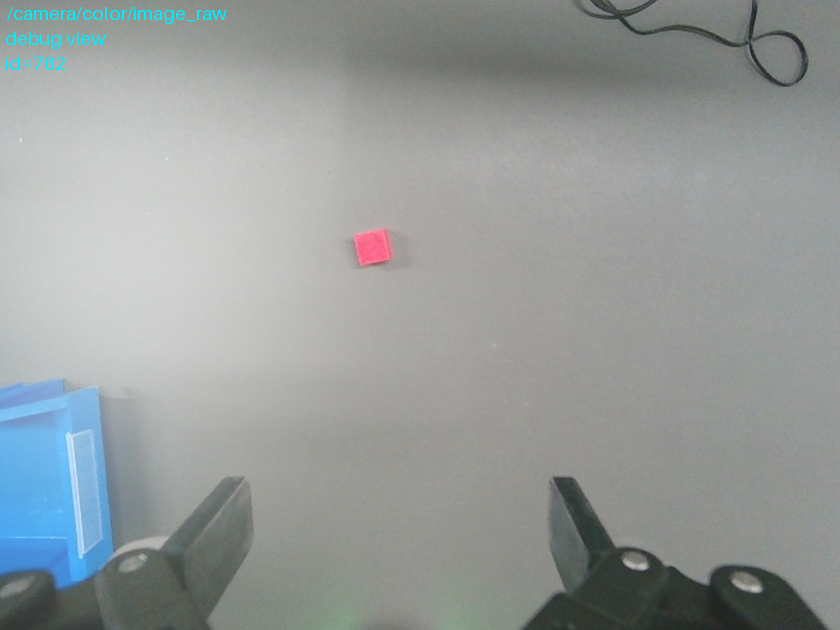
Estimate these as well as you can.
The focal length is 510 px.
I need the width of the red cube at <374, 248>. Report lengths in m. 0.039 m
